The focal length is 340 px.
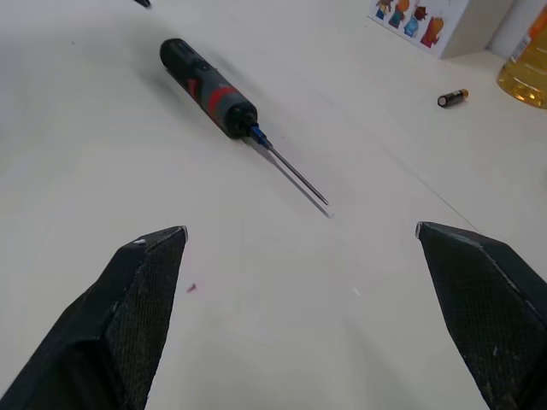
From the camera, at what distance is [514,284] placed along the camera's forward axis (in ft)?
0.208

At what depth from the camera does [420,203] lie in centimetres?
28.1

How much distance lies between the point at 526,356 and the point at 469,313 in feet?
0.053

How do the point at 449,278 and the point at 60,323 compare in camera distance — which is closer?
the point at 60,323

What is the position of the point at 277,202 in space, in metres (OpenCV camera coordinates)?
(0.006, -0.002, 0.256)

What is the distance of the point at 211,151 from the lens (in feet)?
0.937

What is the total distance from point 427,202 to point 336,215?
0.293 feet

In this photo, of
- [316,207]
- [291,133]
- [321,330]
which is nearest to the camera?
[321,330]

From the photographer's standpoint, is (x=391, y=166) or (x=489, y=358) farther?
(x=391, y=166)

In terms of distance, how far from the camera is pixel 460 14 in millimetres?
462

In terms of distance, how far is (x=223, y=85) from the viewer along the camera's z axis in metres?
0.304

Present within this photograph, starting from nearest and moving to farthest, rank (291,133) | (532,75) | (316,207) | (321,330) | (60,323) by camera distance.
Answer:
1. (60,323)
2. (321,330)
3. (316,207)
4. (291,133)
5. (532,75)

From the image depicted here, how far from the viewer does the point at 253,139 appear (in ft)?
0.997

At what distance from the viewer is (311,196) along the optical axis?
0.266m

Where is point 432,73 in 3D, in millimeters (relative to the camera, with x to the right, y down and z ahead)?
(228, -184, 463)

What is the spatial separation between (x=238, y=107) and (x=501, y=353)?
0.261 metres

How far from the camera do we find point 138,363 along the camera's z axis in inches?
2.63

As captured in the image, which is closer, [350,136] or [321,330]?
[321,330]

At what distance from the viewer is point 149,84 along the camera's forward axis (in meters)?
0.339

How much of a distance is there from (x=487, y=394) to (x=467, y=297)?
20 mm

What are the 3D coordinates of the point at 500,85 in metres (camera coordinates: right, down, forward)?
(0.324, -0.168, 0.466)

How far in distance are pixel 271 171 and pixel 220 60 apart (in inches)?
7.66

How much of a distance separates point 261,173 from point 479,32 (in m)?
0.469
